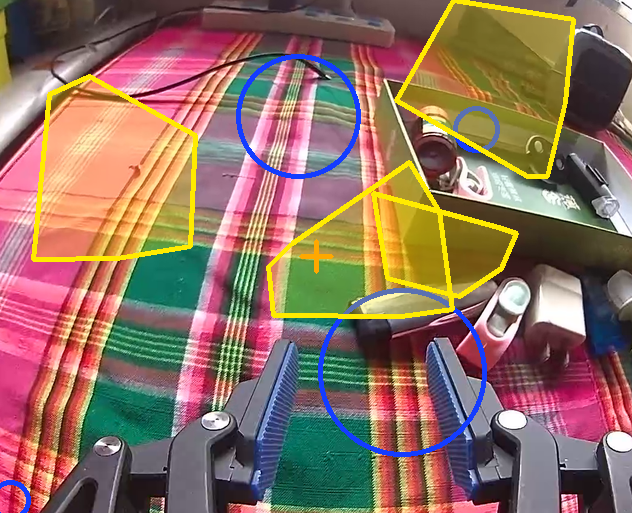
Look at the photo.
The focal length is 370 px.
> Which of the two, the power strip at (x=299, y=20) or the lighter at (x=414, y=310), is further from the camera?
The power strip, it's more distant.
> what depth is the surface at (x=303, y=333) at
It's 6.2 inches away.
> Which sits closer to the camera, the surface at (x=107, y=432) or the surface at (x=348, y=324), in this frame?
The surface at (x=107, y=432) is the nearer one.
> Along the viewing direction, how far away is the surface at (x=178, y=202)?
Somewhere near 7.8 inches.
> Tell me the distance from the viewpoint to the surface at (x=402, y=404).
That's 5.5 inches.
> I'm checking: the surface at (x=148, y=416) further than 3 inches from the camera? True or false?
true
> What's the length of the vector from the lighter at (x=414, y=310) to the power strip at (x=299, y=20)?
The distance is about 16.3 inches.
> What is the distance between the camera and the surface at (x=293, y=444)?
The camera is 5.0 inches from the surface at (x=293, y=444).
